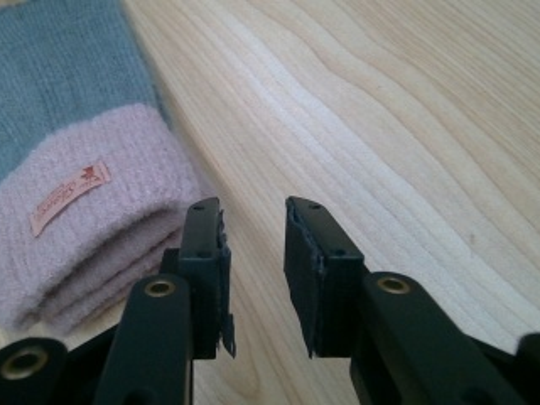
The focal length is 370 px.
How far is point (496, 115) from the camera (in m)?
0.16
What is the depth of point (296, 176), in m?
0.16
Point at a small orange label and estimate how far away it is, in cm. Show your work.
Pixel: (91, 176)
Edges: (31, 223), (105, 166)
Span in the image = √((105 − 31)² + (223 − 166)²) = 93 px
Actual span ≈ 3.2 cm
Depth = focal length × actual span ÷ span in the image = 370 × 3.2 ÷ 93 = 12.7 cm
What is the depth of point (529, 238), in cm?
14.2
